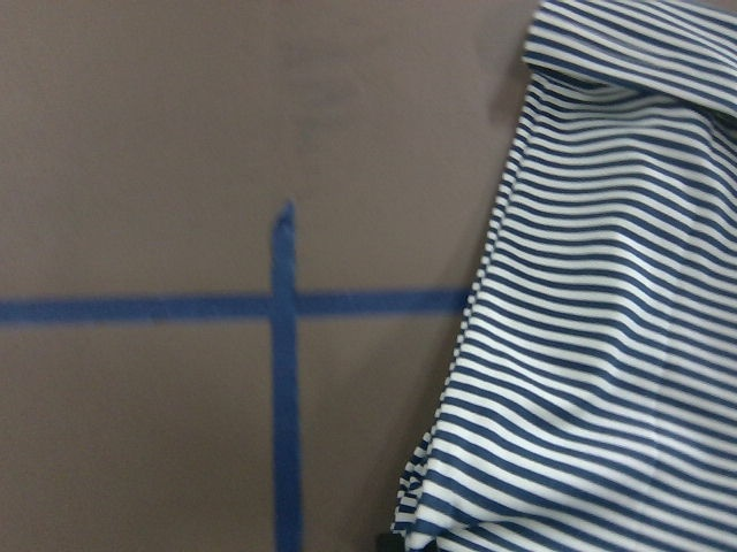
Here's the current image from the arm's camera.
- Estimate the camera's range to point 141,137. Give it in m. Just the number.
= 0.24
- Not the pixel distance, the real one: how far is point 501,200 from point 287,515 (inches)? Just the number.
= 6
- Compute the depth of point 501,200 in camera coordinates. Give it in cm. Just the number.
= 24
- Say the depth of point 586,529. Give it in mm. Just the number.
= 200
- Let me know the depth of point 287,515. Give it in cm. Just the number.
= 21
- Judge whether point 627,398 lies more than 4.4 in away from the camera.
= Yep
